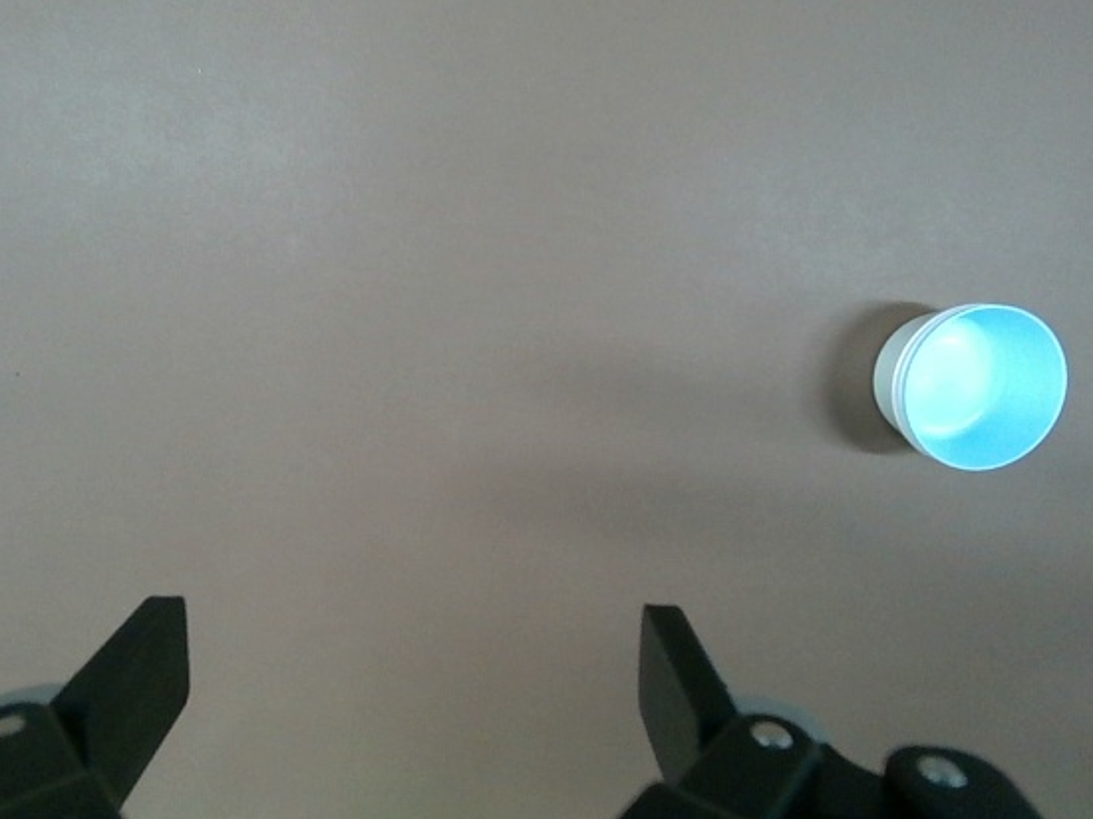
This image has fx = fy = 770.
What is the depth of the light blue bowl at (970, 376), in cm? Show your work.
Physical span ≈ 12.1 cm
Edges: (970, 305), (970, 470)
Span in the image = 470 - 305 = 165 px
Depth = focal length * physical span / span in the image = 770 * 12.1 / 165 = 56.5 cm
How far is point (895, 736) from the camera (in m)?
0.633
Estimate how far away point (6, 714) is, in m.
0.107
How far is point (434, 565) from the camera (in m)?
0.600
